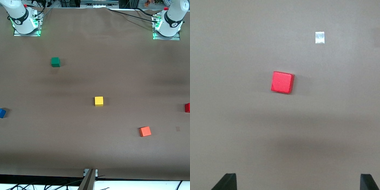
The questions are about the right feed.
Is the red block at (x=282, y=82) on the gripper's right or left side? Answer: left
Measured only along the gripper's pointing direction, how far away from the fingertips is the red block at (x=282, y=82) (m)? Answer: 0.370m
